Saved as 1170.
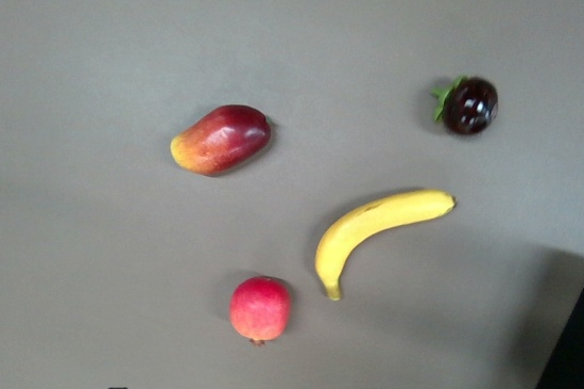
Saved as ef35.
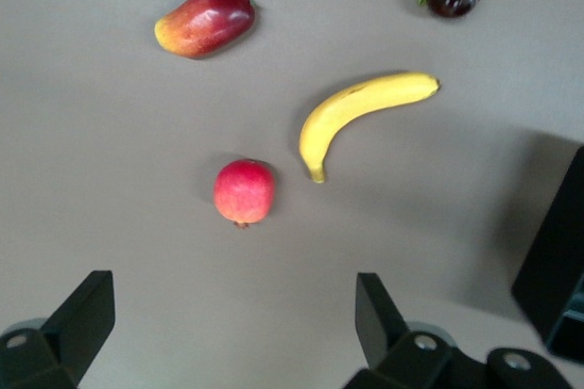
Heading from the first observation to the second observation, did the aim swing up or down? Down.
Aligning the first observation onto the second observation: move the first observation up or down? Up.
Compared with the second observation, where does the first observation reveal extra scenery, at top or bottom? Top.
